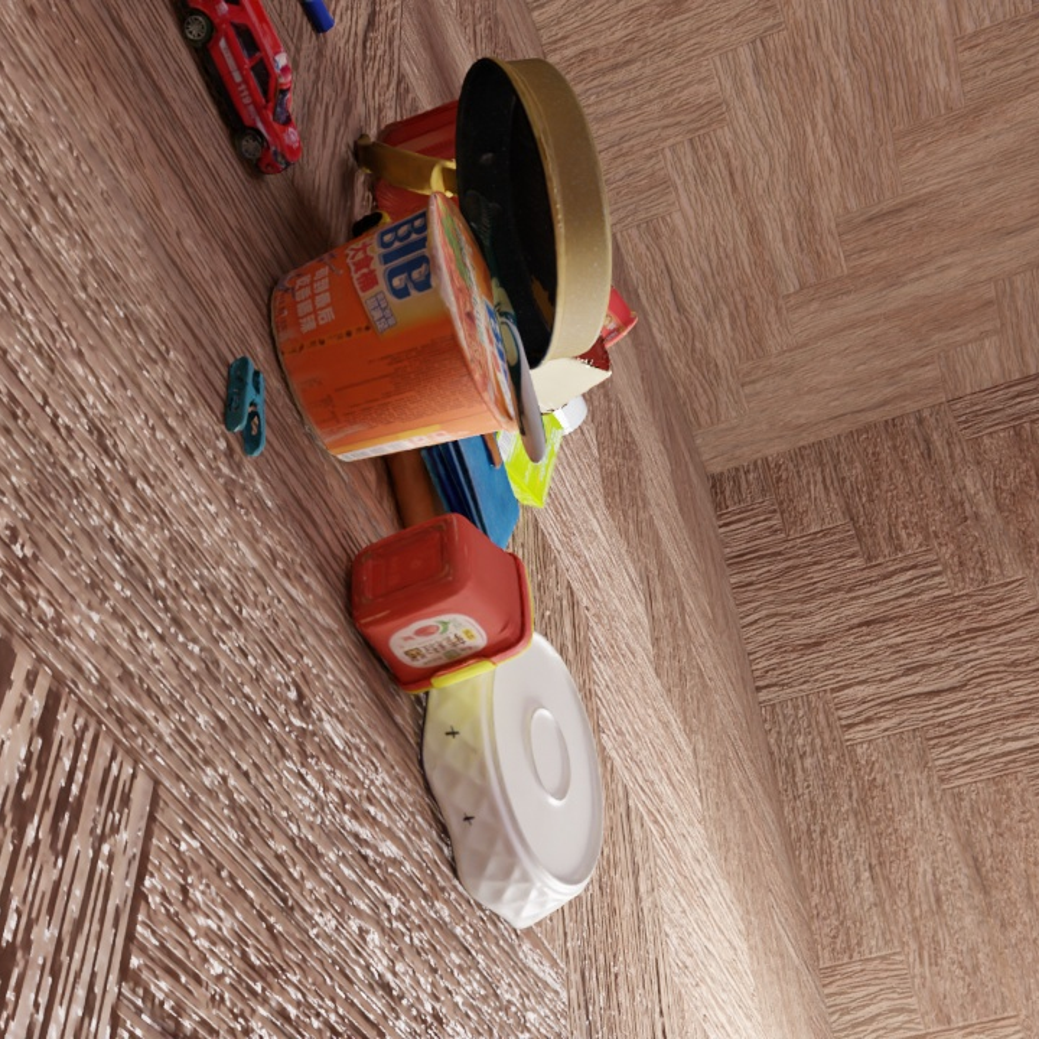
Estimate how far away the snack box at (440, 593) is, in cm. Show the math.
Opposite edges: (362, 636), (524, 564)
Physical size ~ 10.2 cm
Size in pixels = sqrt((524 - 362)**2 + (636 - 564)**2) = 177 px
Focal length ~ 1320 px
Distance from the camera = focal length * physical size / size in pixels = 1320 * 10.2 / 177 = 76.1 cm
